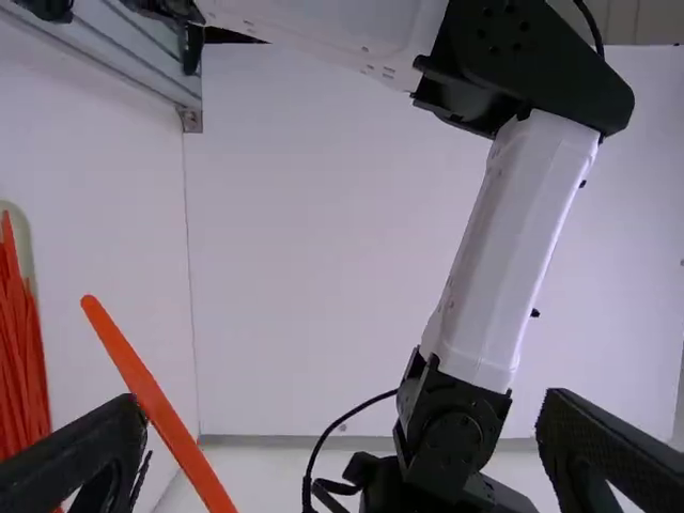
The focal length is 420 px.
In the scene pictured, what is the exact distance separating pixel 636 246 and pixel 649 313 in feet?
0.467

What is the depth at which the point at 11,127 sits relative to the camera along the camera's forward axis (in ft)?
1.245

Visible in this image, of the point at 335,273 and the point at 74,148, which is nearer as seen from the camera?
the point at 74,148

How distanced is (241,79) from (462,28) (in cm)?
61.0

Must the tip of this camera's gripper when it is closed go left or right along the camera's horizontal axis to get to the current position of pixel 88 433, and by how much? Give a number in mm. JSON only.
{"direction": "left", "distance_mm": 46}

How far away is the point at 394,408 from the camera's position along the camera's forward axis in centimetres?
87.7

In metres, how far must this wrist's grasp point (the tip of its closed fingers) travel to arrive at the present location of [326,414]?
0.835

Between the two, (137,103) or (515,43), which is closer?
(515,43)

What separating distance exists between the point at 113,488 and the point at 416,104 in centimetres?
31.0

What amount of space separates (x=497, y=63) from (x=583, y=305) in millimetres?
733

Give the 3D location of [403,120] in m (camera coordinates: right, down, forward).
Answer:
(0.111, -0.262, 0.777)

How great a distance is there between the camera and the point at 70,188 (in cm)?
46.0

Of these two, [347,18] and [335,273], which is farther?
[335,273]

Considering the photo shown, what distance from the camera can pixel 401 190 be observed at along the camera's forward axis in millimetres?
798

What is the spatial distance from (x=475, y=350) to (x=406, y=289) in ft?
1.859

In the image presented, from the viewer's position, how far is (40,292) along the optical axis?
1.373 feet

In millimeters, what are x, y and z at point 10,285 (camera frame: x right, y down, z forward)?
(-301, 22, 375)

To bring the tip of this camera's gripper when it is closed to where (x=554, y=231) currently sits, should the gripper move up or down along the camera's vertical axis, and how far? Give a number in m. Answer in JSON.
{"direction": "up", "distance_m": 0.054}

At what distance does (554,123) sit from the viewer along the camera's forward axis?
0.259 metres

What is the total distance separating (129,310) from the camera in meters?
0.594

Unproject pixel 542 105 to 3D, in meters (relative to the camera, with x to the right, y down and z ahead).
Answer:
(0.121, -0.095, 0.252)

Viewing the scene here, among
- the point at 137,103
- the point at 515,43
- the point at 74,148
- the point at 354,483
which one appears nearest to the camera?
the point at 515,43

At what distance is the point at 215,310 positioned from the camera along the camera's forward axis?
83.6 cm

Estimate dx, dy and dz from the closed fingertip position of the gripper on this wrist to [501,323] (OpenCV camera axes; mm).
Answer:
(100, 5, 172)

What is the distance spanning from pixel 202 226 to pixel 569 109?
2.263 ft

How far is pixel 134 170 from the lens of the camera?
0.599 metres

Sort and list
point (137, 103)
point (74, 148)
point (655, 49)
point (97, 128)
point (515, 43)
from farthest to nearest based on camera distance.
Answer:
point (655, 49), point (137, 103), point (97, 128), point (74, 148), point (515, 43)
